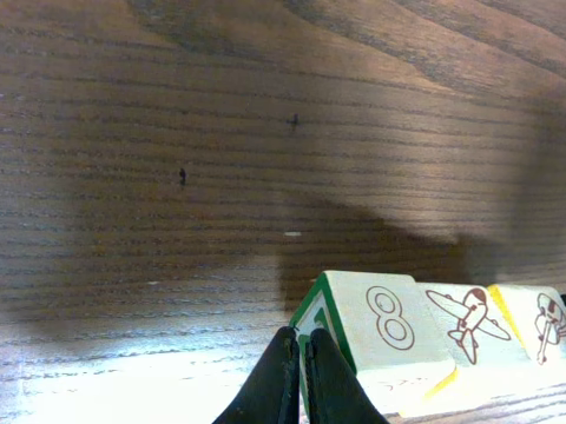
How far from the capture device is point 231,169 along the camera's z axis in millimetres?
117

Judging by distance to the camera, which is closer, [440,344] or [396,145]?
[440,344]

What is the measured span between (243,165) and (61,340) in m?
0.07

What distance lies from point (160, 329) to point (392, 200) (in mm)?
87

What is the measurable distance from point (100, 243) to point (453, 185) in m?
0.12

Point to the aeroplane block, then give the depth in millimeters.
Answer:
[467, 330], 107 millimeters

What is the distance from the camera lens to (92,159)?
106 millimetres

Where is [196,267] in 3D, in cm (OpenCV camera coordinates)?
(-2.6, 1.7, 11.7)

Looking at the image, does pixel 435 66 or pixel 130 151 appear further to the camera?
pixel 435 66

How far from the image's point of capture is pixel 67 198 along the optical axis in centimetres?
10.5

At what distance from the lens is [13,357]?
10.5 cm

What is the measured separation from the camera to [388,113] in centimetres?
13.2

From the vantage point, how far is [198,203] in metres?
0.12

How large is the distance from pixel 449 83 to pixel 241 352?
0.12 m

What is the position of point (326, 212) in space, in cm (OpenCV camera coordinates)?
(1.5, 0.0, 12.8)

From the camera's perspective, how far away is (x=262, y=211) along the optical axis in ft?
0.40

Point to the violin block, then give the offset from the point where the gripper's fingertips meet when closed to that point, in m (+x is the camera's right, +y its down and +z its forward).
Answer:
(544, 330), offset (0.080, 0.005, 0.023)

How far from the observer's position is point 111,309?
4.36 inches

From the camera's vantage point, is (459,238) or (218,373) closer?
(218,373)
